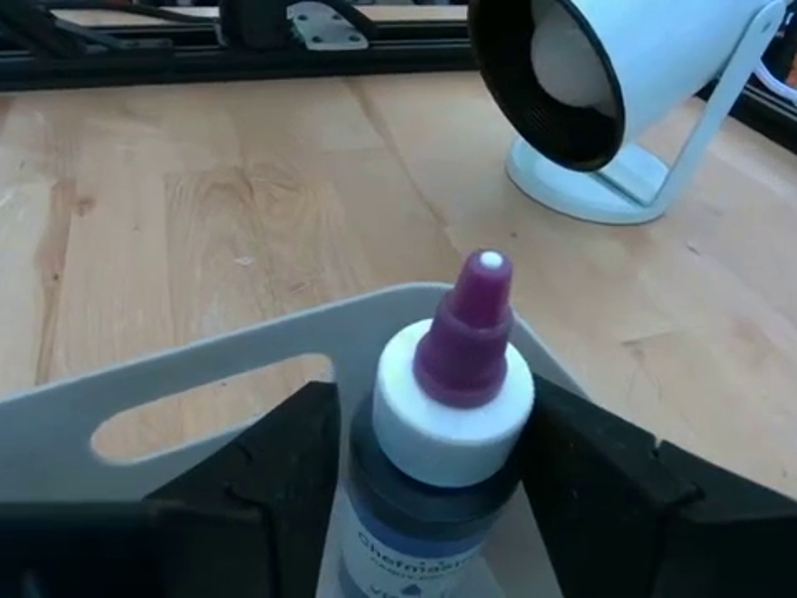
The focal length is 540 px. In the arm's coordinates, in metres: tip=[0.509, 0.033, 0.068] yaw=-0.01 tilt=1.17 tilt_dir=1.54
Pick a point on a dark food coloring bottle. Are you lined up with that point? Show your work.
Dark food coloring bottle: at (454, 399)
Where the gripper would land if it went straight down: (426, 392)
Offset right in the picture ~ 0.001 m
Offset up in the picture ~ -0.017 m
Picture right, in the arm's axes = (cos(yaw), sin(yaw)) = (cos(-0.01), sin(-0.01)) = (1.000, -0.010)
Picture up, in the arm's axes = (-sin(yaw), cos(yaw)) = (0.010, 1.000)
Move = offset right * picture right + offset up * picture up = 0.001 * (1.000, -0.010) + (-0.017) * (0.010, 1.000) = (0.001, -0.017) m
New position = tip + move = (0.509, 0.033) + (0.001, -0.017) = (0.510, 0.016) m
Length of the move = sqrt(0.001**2 + (-0.017)**2) = 0.017 m
Lined up (within 0.02 m)? 0.017 < 0.02, so yes
